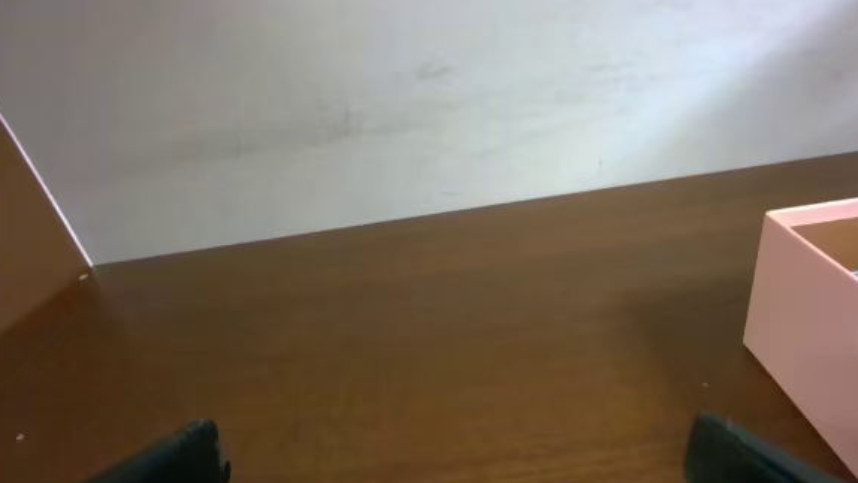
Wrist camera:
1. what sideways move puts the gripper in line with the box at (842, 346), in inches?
right by 7.4 inches
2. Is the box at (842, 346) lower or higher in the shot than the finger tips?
higher
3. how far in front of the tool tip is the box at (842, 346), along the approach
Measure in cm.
about 12.6 centimeters
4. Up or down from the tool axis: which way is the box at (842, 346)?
down
